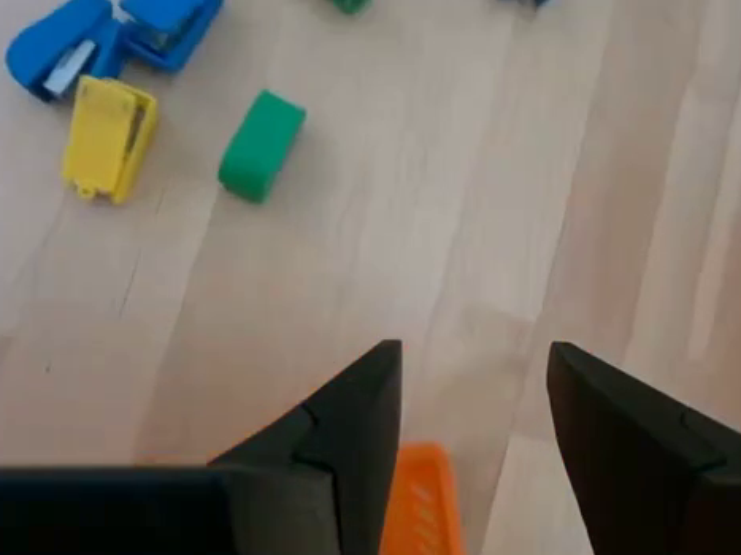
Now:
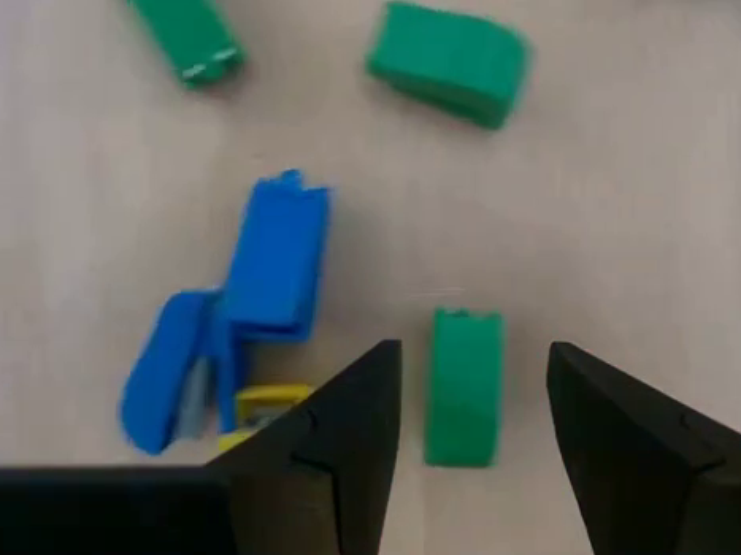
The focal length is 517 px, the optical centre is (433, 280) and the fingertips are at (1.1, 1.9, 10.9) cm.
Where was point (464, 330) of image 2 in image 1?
[270, 111]
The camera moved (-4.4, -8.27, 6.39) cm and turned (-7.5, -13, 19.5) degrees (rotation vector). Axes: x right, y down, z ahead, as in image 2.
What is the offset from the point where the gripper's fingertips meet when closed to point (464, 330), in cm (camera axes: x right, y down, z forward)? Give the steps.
In image 1: (270, 111)
Lens distortion: small
Without the rotation = (270, 111) rotated by (7.5, 13, -19.5) degrees = (329, 91)
Parallax in y = 91 − 330 = -239 px
Pixels from centre = 91 − 280 = -189 px
Depth = (focal length × move down − pixels from centre × move ahead) / parallax = (517 × (-8.27) − (-189) × 6.39) / (-239) = (-4275.59 − (-1207.71)) / (-239) = -3067.88 / (-239) = 12.8 cm
Right of the camera = (x − centre x) × depth / focal length = (464 − 433) × 12.8 / 517 = 0.8 cm
Down from the camera = (y − centre y) × depth / focal length = (330 − 280) × 12.8 / 517 = 1.2 cm
Offset = (right, down, depth) − fingertips = (0.8, 1.2, 12.8) − (1.1, 1.9, 10.9) = (-0.3, -0.7, 1.9) cm
If I closed now, would that point be between the fingertips? no
